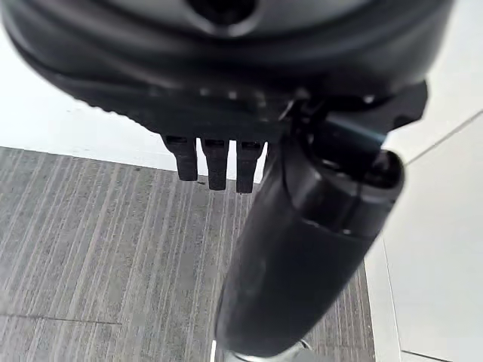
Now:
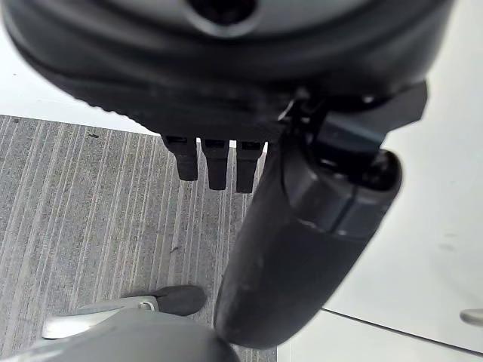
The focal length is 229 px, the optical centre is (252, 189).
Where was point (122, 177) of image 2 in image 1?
[226, 220]
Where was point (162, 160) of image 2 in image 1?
hidden
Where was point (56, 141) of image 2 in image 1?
[170, 187]
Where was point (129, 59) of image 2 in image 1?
on the gripper
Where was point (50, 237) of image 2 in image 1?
[168, 275]
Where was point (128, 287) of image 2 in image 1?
hidden
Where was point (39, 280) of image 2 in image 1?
[159, 317]
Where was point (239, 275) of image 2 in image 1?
on the gripper
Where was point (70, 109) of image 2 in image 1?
hidden
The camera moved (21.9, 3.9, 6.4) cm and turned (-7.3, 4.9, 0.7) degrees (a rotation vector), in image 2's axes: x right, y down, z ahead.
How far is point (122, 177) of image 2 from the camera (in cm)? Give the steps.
Same point in image 1: (226, 220)
Lens distortion: small
Without the rotation = (226, 220) rotated by (7.3, -4.9, -0.7) degrees = (206, 191)
Disparity in x = 206 - 122 = 84 px
Pixels from centre = 206 - 252 = -46 px
Depth = (focal length * move right - pixels from centre * move ahead) / disparity = (229 * 21.9 - (-46) * 6.4) / 84 = (5015.1 - (-294.4)) / 84 = 5309.5 / 84 = 63.2 cm
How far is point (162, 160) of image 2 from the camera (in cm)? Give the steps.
Same point in image 1: hidden, so can't triangulate
Estimated depth ~ 67.3 cm
